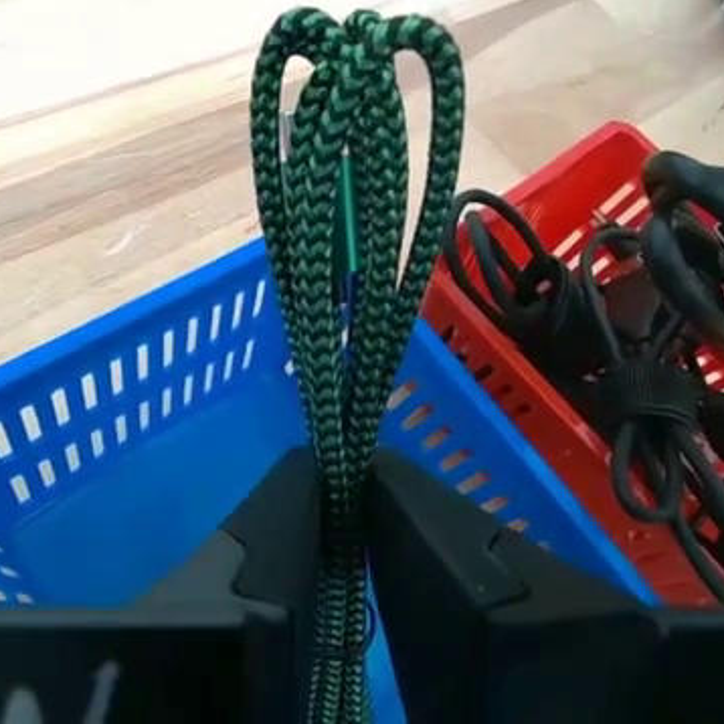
Which way should the blue basket near (63,474) be pushed to move it toward the nearest side edge of the photo, right or left? Left
Sweeping your eyes across from the left edge, would the blue basket near (63,474) be seen before or after the midpoint? Before
